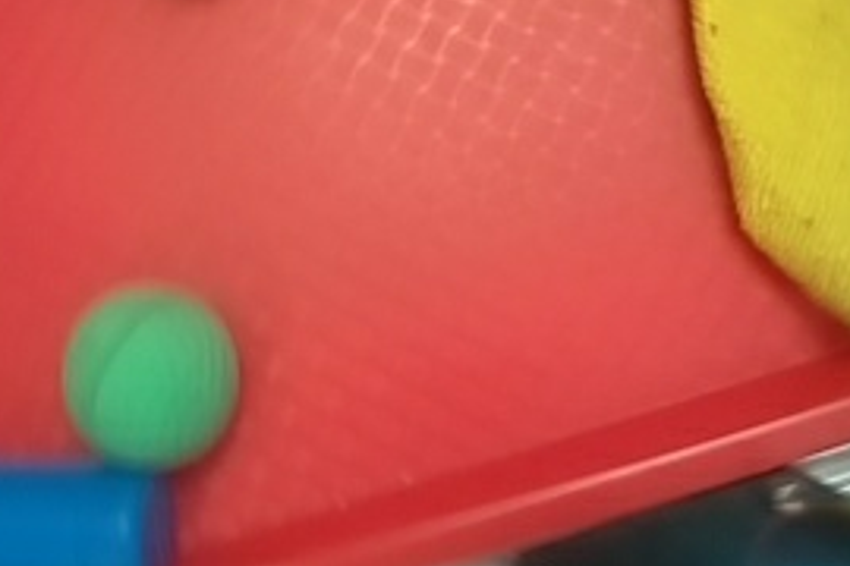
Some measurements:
Prompt: Is the width of the ball located at (149, 366) above 4 inches? Answer in JSON.
Response: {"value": false}

